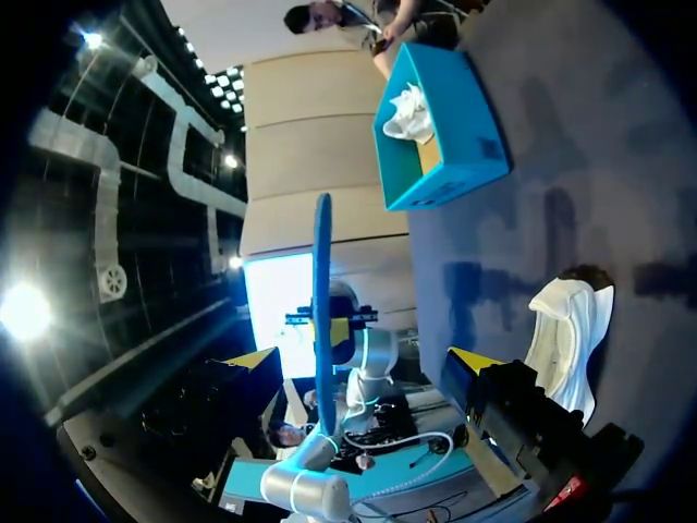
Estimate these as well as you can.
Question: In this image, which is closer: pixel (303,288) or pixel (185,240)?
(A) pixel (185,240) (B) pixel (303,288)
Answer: B

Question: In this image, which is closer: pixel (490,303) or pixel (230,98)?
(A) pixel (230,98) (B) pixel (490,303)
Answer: B

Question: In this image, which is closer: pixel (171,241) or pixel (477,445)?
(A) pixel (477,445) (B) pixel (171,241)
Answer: A

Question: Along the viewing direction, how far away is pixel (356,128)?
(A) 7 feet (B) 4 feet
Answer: A

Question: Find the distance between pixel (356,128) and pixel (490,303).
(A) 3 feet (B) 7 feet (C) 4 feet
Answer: B

